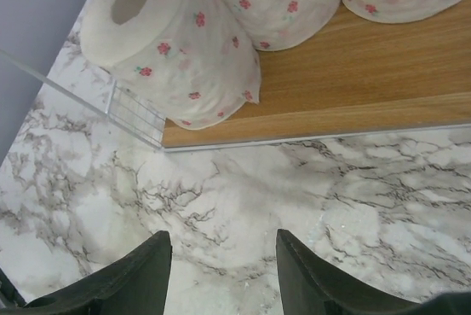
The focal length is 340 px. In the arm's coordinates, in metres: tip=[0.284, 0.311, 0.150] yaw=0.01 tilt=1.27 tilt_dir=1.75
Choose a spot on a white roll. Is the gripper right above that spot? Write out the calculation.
White roll: at (387, 5)
Spot straight below the gripper: (309, 272)
Gap right in the picture ≈ 0.090 m
Gap up in the picture ≈ 0.187 m
Picture right, in the arm's axes = (cos(yaw), sin(yaw)) = (cos(0.01), sin(0.01)) = (1.000, 0.010)
Picture up, in the arm's axes = (-sin(yaw), cos(yaw)) = (-0.010, 1.000)
Move = gap right × picture right + gap up × picture up = 0.090 × (1.000, 0.010) + 0.187 × (-0.010, 1.000) = (0.088, 0.188) m
New position = tip + move = (0.284, 0.311) + (0.088, 0.188) = (0.372, 0.499) m
Distance to move = √(0.088² + 0.188²) = 0.208 m
Lined up (within 0.02 m)? 0.208 ≥ 0.02, so no
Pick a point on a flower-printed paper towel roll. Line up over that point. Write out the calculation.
Flower-printed paper towel roll: at (174, 43)
Spot straight below the gripper: (309, 272)
Gap right in the picture ≈ -0.049 m
Gap up in the picture ≈ 0.147 m
Picture right, in the arm's axes = (cos(yaw), sin(yaw)) = (cos(0.01), sin(0.01)) = (1.000, 0.010)
Picture up, in the arm's axes = (-sin(yaw), cos(yaw)) = (-0.010, 1.000)
Move = gap right × picture right + gap up × picture up = -0.049 × (1.000, 0.010) + 0.147 × (-0.010, 1.000) = (-0.050, 0.147) m
New position = tip + move = (0.284, 0.311) + (-0.050, 0.147) = (0.234, 0.458) m
Distance to move = √((-0.050)² + 0.147²) = 0.155 m
Lined up before moving (within 0.02 m)? 0.155 ≥ 0.02, so no
